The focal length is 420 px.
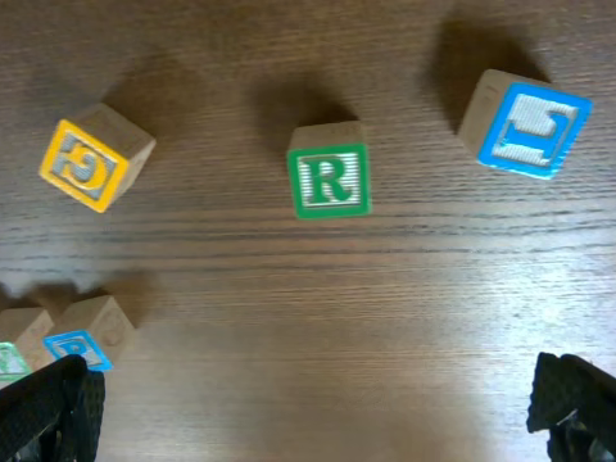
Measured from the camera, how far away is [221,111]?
0.602ft

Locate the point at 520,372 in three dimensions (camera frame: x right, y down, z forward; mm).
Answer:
(125, 83, 247)

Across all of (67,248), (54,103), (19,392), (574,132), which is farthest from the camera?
(67,248)

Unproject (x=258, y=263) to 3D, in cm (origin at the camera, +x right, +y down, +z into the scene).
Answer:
(-2.6, 1.7, 22.2)

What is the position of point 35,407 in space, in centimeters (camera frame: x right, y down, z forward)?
(-4.7, 3.0, 7.0)

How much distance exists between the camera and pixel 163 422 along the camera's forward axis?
296 mm

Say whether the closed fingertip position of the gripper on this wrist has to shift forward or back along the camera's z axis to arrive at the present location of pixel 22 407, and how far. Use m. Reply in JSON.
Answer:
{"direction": "back", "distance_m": 0.028}

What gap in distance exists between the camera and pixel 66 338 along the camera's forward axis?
0.711 ft

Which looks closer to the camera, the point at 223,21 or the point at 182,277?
the point at 223,21

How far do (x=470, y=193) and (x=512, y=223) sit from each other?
0.027 meters

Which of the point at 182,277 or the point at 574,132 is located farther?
the point at 182,277

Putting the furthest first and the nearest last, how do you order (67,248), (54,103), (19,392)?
(67,248) → (54,103) → (19,392)

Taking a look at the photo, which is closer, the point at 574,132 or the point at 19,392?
the point at 19,392

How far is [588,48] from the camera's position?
165mm

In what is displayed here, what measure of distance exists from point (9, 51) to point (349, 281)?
0.194 m

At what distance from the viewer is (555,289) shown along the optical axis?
218mm

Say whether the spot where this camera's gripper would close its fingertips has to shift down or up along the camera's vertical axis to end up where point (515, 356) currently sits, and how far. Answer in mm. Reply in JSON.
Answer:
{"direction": "down", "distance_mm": 37}

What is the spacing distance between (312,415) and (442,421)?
8.5cm

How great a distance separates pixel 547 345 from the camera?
0.236 meters

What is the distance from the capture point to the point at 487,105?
0.512 feet

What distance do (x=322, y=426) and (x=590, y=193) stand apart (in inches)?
8.40

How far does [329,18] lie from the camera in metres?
0.163

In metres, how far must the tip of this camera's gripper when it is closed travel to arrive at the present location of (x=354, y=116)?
0.123

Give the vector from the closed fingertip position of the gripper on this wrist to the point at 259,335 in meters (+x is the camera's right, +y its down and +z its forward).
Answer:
(-0.026, 0.028, 0.152)

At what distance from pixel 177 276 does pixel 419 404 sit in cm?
17.1

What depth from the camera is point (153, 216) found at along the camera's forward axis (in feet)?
0.695

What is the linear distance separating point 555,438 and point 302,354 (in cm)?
17.9
